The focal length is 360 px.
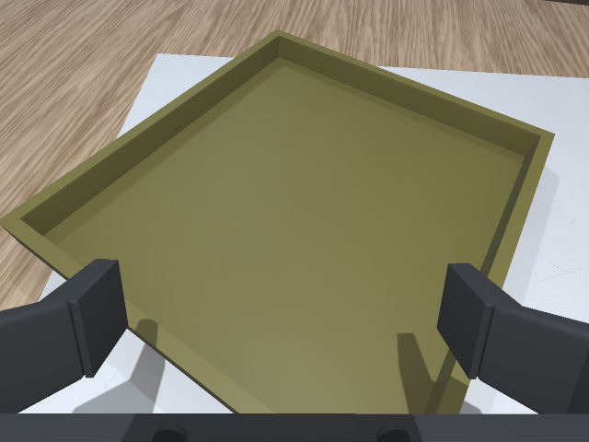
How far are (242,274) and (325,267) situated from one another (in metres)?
0.05

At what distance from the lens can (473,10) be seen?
16.03 inches

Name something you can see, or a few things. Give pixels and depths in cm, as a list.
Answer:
- tray (298, 228): 21.9 cm

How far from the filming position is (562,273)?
21.1cm

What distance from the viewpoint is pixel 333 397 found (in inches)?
6.49

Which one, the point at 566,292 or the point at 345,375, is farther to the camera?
the point at 566,292

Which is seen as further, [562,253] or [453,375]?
[562,253]

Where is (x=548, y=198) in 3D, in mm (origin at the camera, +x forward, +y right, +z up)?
(245, 172, 15)

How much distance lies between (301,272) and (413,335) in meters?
0.07

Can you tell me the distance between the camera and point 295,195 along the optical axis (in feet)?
0.77

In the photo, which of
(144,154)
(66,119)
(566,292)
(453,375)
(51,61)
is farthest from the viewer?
(51,61)

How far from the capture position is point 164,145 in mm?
256

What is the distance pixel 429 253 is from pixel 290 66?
0.21 meters

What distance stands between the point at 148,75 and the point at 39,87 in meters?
0.09

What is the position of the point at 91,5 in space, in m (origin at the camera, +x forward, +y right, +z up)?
(0.380, -0.213, 0.226)

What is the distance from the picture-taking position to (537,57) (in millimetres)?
353

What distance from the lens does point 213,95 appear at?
277mm

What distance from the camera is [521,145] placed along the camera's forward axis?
26.0 centimetres
